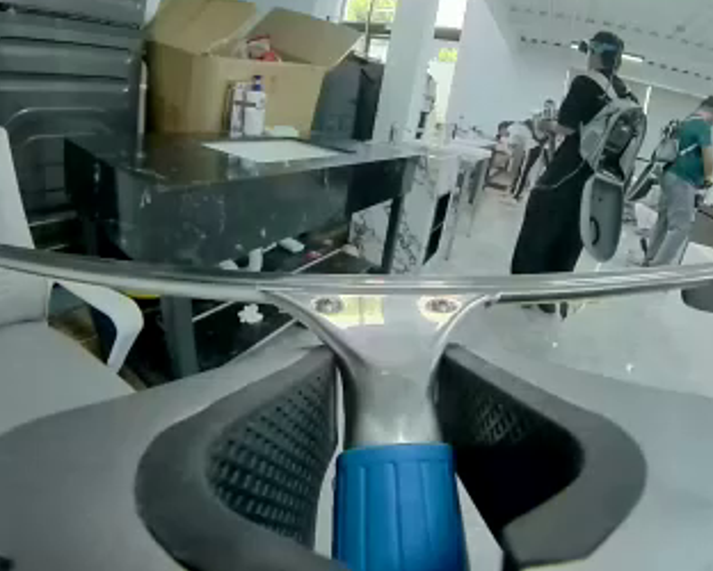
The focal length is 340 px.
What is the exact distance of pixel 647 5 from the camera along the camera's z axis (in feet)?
7.557

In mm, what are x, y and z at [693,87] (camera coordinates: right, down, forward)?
(4784, -2432, 3014)

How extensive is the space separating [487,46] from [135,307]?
4.591m

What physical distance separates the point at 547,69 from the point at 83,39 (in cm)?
464.9

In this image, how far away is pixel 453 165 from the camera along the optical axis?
192.7 centimetres

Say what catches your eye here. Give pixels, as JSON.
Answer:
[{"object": "blue handle", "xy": [396, 563]}, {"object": "blade", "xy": [412, 286]}]

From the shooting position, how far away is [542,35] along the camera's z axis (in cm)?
327.7

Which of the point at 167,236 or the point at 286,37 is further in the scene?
the point at 286,37

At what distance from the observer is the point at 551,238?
1.778 m

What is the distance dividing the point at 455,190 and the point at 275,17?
151.9cm

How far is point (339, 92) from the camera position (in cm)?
194.8

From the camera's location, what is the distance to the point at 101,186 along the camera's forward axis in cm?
58.2

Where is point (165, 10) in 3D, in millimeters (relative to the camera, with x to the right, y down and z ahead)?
(-788, -1013, 978)

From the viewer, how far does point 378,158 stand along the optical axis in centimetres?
102.2

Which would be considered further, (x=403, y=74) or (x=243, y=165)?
(x=403, y=74)

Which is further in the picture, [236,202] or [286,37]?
[286,37]

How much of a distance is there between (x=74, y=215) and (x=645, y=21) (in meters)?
5.809

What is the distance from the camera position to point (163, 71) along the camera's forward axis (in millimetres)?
990
